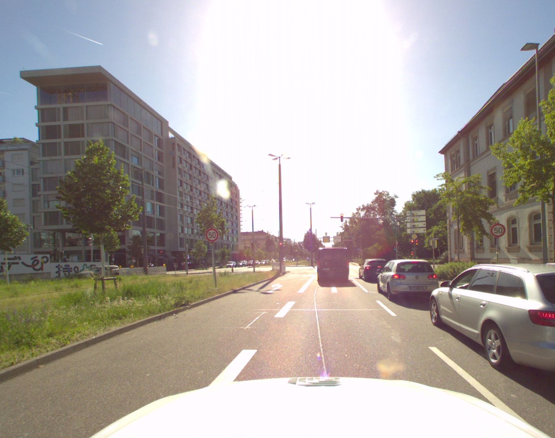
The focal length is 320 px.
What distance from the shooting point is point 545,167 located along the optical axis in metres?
11.4

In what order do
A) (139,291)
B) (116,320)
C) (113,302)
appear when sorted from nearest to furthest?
(116,320) < (113,302) < (139,291)

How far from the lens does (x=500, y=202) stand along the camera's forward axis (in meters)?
21.6

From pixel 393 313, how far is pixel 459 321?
301cm

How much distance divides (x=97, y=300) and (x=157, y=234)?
237 feet

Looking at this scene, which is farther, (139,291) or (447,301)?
(139,291)

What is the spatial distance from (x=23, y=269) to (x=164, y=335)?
38.7 meters

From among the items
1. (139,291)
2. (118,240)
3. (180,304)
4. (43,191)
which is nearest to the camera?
(180,304)

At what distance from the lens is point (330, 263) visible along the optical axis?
19.7 meters

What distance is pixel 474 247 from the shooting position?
2556cm

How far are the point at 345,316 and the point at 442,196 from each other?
14.2 metres

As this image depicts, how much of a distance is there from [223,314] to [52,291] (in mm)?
15466

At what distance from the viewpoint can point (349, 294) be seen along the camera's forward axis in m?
12.8

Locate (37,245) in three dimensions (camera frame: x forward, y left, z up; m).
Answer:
(66.97, 46.15, -5.48)

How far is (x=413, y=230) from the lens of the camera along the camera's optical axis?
29540 mm

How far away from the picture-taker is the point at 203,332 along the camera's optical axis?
660 cm

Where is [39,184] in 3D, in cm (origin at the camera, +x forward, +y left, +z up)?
(6354, 4245, 567)

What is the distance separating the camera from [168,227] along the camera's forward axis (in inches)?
3094

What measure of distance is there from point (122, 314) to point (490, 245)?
25.1 m

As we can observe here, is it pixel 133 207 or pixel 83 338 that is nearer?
pixel 83 338

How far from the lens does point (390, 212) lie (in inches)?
3070

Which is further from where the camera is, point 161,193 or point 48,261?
point 161,193

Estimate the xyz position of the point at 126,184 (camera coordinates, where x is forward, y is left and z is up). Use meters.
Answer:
(11.68, 5.07, 1.09)
